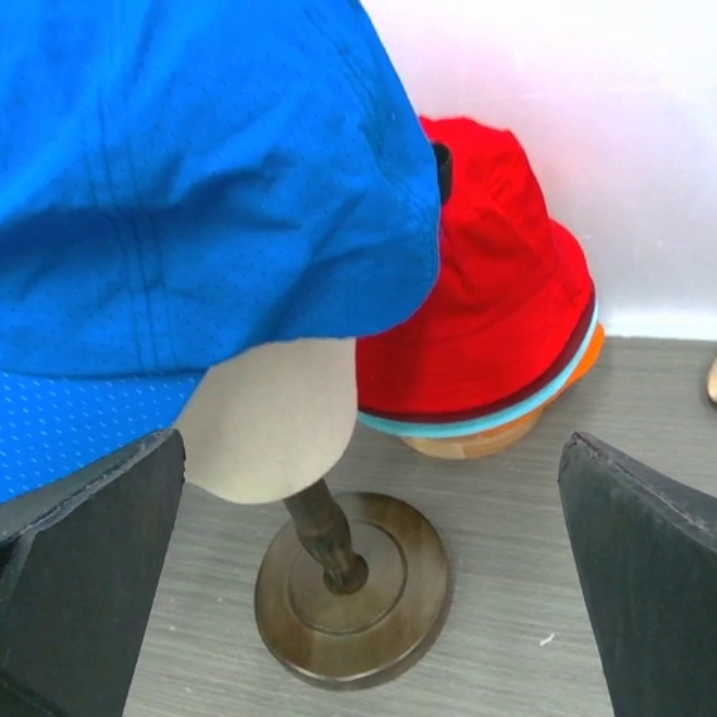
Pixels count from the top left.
If a depth map placed the red bucket hat at the distance where the blue cap at 127,209 really is, would the mapped distance for the red bucket hat be too high or too low?
=> too low
If the cream head form were reflected across the gripper in the camera view, which side of the gripper would it end up on, right or left?
=> right
Taking x as the pixel column, increasing rightward, which object would argmax over x return: the red bucket hat or the cream head form?
=> the red bucket hat
Which of the two gets the larger horizontal pixel coordinate, the red bucket hat or the blue cap at 127,209?
=> the red bucket hat
Would nudging the camera leftward bring the blue cap at 127,209 closer to the middle of the view?
=> yes
Which would a tape measure from the camera show a bigger reading for, the red bucket hat or the blue cap at 127,209?
=> the red bucket hat
